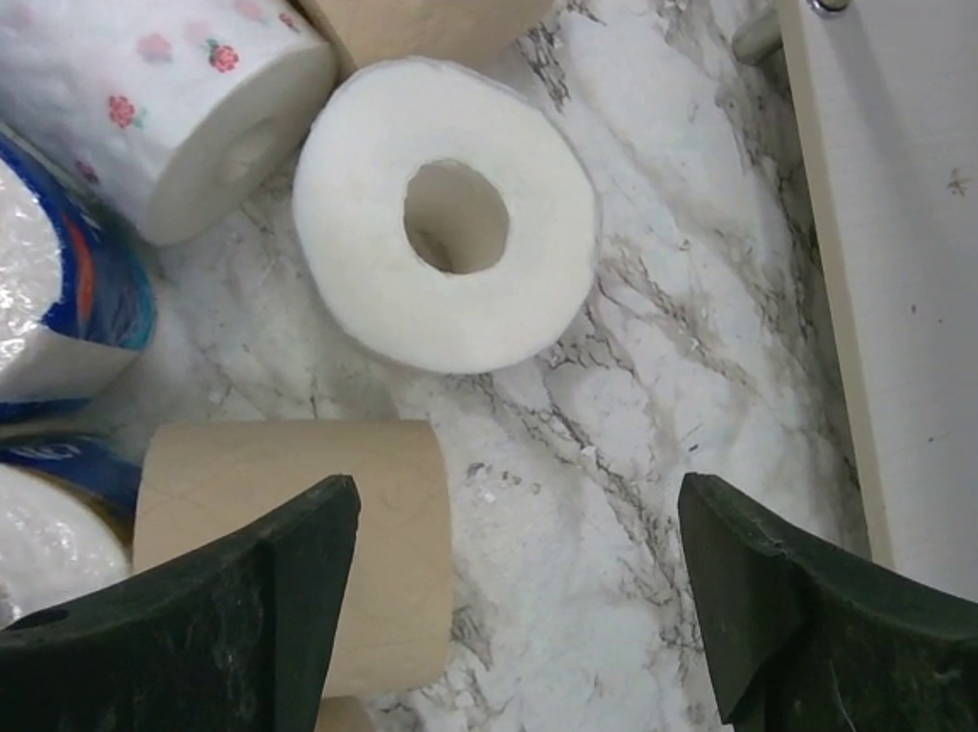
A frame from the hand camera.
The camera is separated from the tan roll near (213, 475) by 9 inches.
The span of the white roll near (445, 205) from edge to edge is 4 inches.
